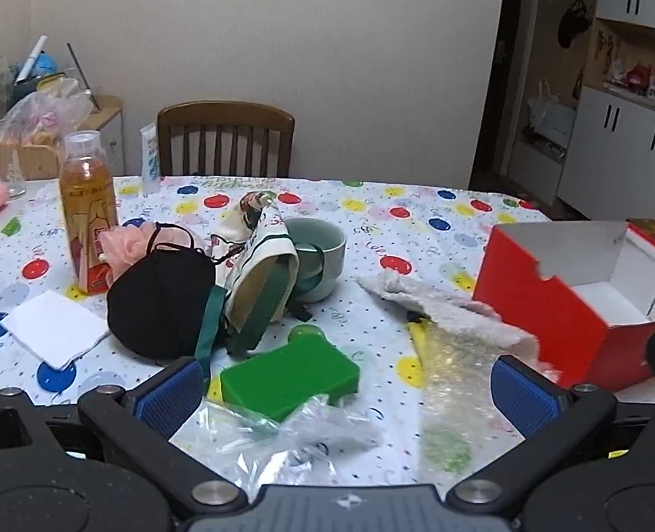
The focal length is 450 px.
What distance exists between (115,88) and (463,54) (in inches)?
46.55

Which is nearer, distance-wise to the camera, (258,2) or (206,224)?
(206,224)

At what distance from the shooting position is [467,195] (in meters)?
0.877

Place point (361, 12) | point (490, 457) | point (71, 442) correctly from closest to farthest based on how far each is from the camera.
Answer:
point (71, 442) → point (490, 457) → point (361, 12)

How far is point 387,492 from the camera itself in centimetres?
6.0

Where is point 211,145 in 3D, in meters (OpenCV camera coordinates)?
(-0.383, -0.393, 1.406)

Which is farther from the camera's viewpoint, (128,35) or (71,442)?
(128,35)

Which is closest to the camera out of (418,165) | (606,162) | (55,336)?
(55,336)

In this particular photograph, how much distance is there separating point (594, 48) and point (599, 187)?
2.959 feet

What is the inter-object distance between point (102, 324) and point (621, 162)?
2602mm

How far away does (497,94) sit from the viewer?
308.6 cm

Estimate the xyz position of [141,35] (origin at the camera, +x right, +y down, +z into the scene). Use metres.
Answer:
(-0.587, -0.709, 1.177)

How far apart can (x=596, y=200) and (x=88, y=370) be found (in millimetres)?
2725

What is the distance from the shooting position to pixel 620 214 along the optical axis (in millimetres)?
2137

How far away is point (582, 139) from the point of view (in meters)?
2.389

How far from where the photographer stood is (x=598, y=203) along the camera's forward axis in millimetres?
2318

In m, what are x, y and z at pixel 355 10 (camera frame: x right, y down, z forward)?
(0.084, -0.816, 1.268)

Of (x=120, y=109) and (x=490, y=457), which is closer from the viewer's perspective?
(x=490, y=457)

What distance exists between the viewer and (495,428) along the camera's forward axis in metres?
0.366

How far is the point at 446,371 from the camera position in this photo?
383 mm

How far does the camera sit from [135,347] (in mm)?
397

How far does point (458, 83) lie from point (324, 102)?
0.490m

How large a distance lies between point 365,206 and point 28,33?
1240 millimetres
